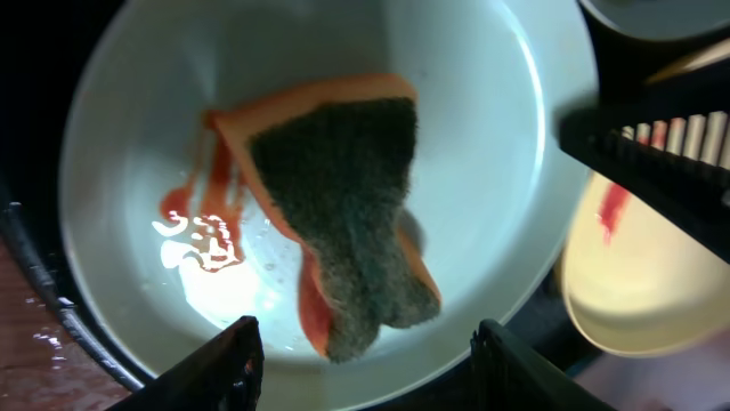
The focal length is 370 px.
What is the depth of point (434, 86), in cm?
13.4
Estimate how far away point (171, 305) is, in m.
0.13
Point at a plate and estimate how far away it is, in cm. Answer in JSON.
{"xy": [493, 57], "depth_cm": 13.4}
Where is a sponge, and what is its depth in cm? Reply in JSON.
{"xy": [321, 140], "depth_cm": 9.2}
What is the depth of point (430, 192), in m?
0.15
